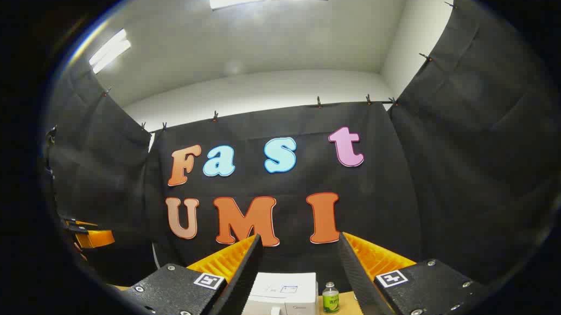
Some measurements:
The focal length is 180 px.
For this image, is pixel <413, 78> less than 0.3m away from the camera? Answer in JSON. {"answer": false}
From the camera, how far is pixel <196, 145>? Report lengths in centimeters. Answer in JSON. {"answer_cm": 108.3}
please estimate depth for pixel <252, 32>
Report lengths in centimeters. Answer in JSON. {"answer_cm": 144.3}
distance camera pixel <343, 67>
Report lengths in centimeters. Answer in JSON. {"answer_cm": 197.2}
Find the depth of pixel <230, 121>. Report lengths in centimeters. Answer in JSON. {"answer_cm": 113.2}
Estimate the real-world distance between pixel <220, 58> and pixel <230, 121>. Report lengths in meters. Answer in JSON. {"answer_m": 1.385}
